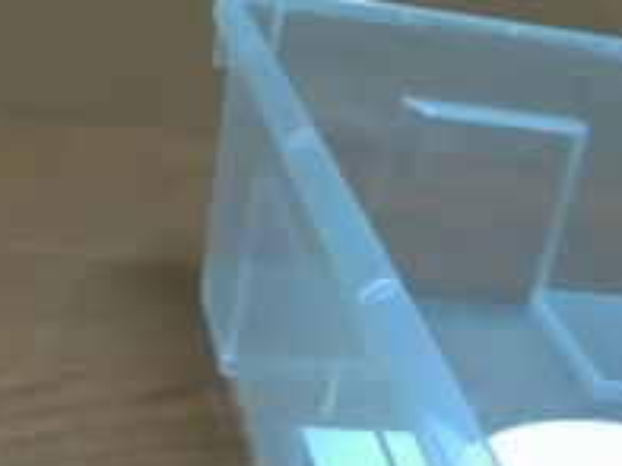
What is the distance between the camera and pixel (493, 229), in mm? Approximately 505 mm.
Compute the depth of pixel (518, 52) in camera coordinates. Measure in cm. Approximately 46.4 cm.
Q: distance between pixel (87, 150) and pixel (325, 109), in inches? Approximately 7.1 in.
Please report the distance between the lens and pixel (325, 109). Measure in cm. Approximately 45.3 cm.
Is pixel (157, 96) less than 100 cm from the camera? Yes.
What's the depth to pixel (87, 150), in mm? Approximately 575 mm.
